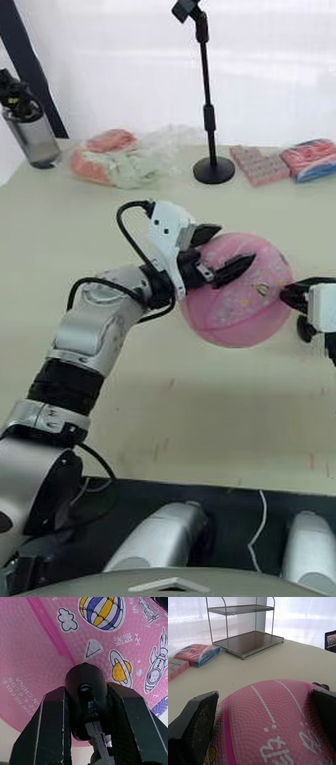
Depth estimate for the surface at (114, 666), please. Reply in plain English.
It's roughly 4.3in from the lens.
Which sits in front relative to the camera, the surface at (148, 681) or the surface at (98, 693)? Reply in plain English.
The surface at (98, 693) is closer to the camera.
What's the range from the camera to the surface at (67, 641)? Reply in plain English.
Close to 4.0in.
the camera and the surface at (13, 607) more than 6in apart? Reply YES or NO.
NO
From the camera, how far is the surface at (101, 682)? Reply in plain English.
3.6in.
Is the surface at (48, 685) less than 7.4in from the camera? Reply YES or NO.
YES
What is the distance between the surface at (98, 693) and the surface at (67, 641), measured point to point? Reply in plain English.
Estimated: 1.2in.
